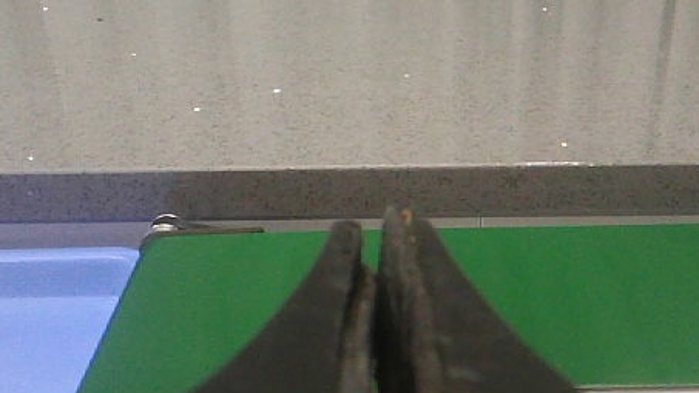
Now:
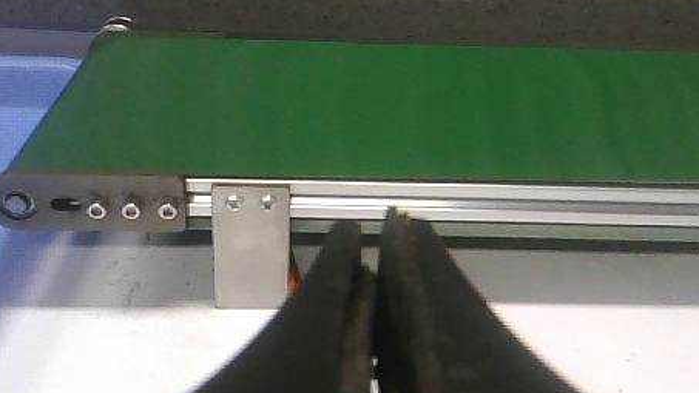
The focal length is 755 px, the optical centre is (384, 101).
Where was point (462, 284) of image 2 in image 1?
on the gripper
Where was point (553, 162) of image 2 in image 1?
[561, 364]
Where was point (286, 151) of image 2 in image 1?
hidden
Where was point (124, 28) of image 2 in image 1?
[169, 227]
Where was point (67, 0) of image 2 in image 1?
[118, 199]
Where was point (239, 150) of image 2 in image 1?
hidden
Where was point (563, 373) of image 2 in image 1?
out of view
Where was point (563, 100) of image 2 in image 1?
[570, 289]
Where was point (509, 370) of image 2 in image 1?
on the gripper
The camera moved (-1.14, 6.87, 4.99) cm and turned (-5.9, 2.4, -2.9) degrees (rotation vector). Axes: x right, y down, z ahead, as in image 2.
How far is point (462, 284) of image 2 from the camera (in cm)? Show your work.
Match in image 1: it moves with the camera, so can't triangulate
Depth ~ 9.6 cm
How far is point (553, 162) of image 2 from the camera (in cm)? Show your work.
Match in image 1: (561, 364)
Lens distortion: small
With the camera's turn undone = (561, 364) rotated by (5.9, -2.4, 2.9) degrees = (512, 285)
Shift in y = 285 - 162 = 123 px
Pixels from centre = 285 - 101 = 184 px
Depth = (focal length * move down - pixels from centre * move ahead) / shift = (755 * 6.87 - 184 * 4.99) / 123 = (5186.85 - 918.16) / 123 = 4268.69 / 123 = 34.7 cm
